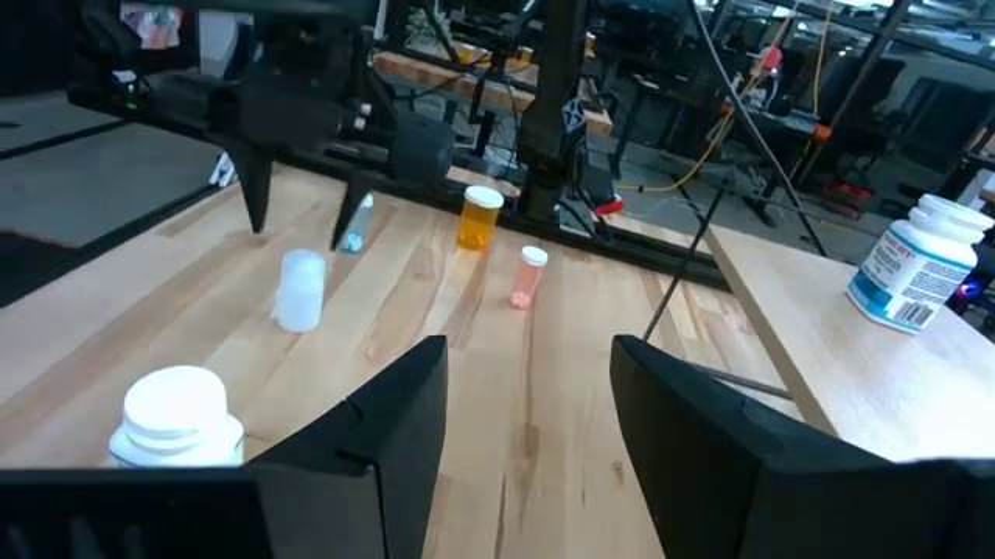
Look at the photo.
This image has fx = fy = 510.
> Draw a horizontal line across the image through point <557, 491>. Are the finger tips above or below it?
The finger tips appear above point <557, 491> in the image.
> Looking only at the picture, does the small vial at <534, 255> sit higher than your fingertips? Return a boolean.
True.
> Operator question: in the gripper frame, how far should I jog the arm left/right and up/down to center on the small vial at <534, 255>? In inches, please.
Move 1.1 in right and 4.0 in down.
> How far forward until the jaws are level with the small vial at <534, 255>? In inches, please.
I'd say 15.3 in.
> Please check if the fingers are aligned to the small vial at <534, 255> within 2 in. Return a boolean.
False
